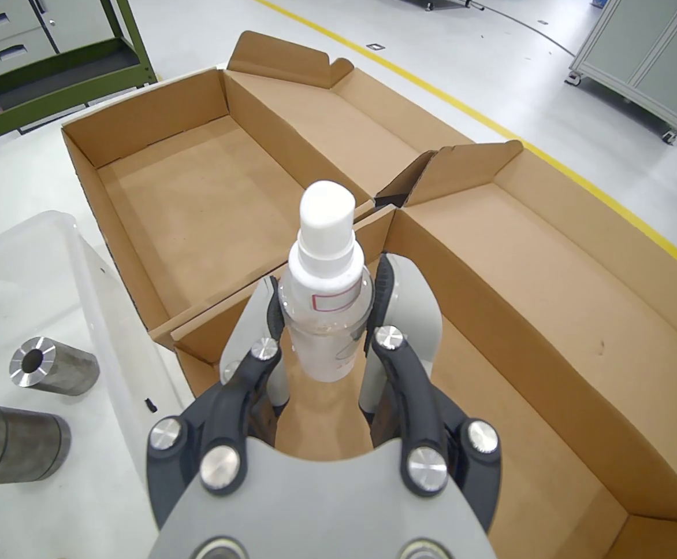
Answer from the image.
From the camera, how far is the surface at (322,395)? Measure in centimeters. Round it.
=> 23 centimeters
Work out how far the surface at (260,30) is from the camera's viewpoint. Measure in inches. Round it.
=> 81 inches
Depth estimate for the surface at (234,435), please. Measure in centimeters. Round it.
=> 6 centimeters
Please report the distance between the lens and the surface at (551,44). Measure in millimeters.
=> 2234 millimeters
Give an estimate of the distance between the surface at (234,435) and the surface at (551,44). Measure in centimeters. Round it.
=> 359 centimeters
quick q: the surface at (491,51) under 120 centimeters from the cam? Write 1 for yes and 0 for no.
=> 0
